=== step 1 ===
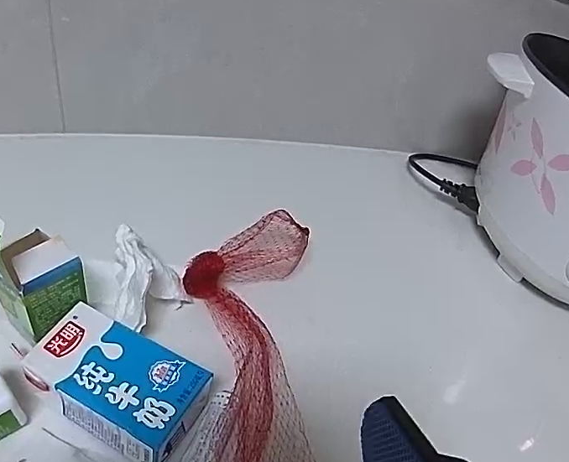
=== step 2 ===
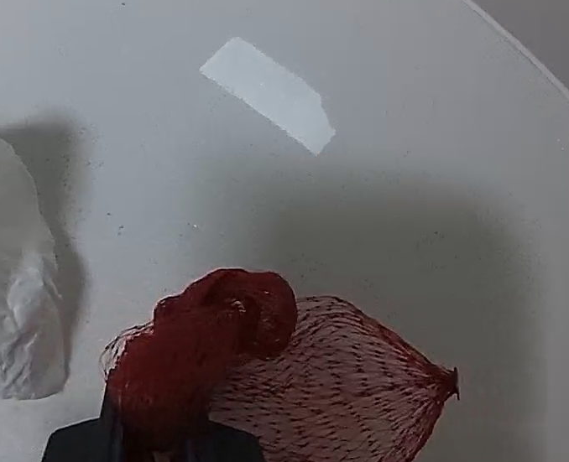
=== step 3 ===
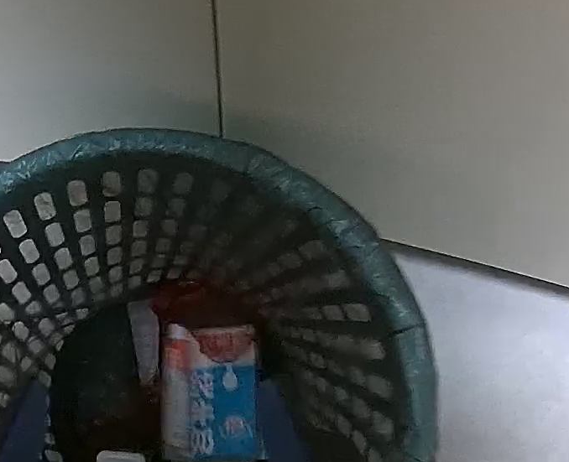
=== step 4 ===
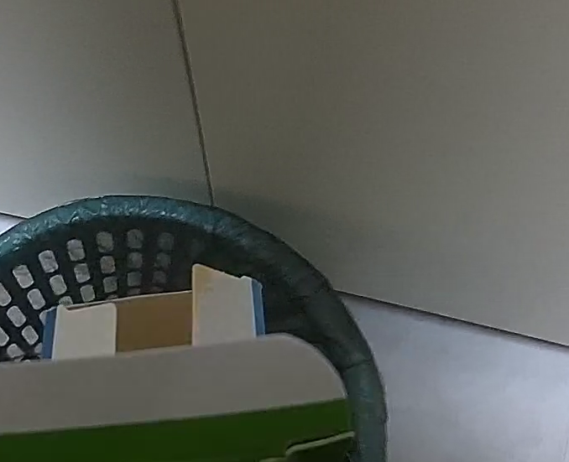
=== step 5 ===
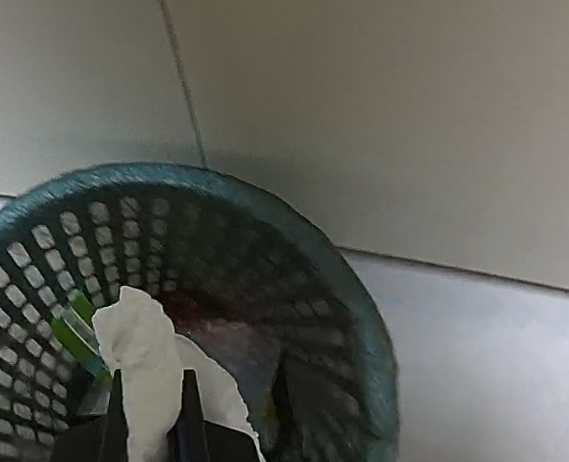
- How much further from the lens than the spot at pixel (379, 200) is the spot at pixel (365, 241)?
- Depth difference is 0.076 meters.
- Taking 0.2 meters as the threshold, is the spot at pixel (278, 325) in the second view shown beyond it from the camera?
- No
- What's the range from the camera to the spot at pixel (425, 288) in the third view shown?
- Close to 0.472 meters.
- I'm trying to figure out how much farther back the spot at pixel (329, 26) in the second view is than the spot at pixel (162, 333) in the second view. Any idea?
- Just about 0.084 meters.
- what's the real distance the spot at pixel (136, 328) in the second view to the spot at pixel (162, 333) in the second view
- roughly 0.030 meters
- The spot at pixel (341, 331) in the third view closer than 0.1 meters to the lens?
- No
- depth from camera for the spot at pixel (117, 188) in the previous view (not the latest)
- Somewhere near 0.325 meters.
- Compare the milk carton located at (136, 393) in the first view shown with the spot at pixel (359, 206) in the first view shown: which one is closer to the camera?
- Looks like the milk carton located at (136, 393) in the first view shown.
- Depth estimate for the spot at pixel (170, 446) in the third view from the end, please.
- 0.364 meters, roughly.
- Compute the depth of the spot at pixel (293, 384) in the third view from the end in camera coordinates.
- The camera is 0.388 meters from the spot at pixel (293, 384) in the third view from the end.
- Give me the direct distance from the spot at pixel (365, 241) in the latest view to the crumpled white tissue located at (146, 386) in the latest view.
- Estimated: 0.310 meters.
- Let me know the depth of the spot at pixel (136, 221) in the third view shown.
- Its depth is about 0.306 meters.
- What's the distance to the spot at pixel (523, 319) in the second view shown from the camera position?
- I'd estimate 0.169 meters.
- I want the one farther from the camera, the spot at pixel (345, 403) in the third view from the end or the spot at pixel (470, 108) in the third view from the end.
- the spot at pixel (345, 403) in the third view from the end
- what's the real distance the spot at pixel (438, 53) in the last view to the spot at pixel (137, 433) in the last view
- About 0.162 meters.
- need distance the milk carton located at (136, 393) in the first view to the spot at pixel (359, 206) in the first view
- Somewhere around 0.309 meters.
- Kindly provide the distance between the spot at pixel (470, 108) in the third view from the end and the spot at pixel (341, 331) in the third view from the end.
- It's about 0.139 meters.
